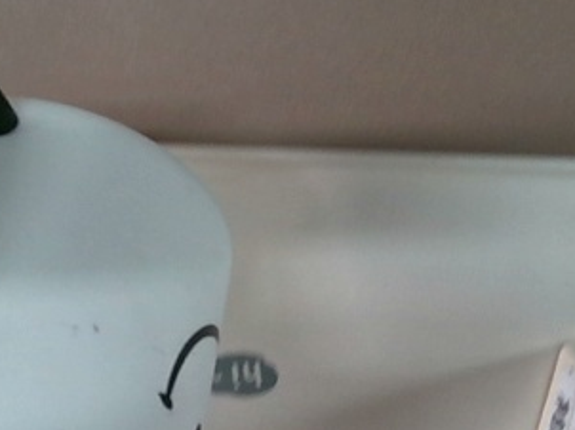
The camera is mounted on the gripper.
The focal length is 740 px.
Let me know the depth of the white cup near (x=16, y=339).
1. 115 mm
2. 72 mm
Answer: 1. 115 mm
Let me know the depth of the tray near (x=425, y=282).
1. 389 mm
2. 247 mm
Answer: 2. 247 mm
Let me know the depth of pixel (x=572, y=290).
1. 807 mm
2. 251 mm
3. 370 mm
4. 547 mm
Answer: 2. 251 mm
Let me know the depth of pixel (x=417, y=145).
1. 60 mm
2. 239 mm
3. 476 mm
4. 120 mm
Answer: 2. 239 mm
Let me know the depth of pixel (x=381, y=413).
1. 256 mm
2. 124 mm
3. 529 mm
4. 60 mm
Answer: 1. 256 mm
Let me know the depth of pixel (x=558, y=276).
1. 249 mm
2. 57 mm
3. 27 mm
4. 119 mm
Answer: 1. 249 mm
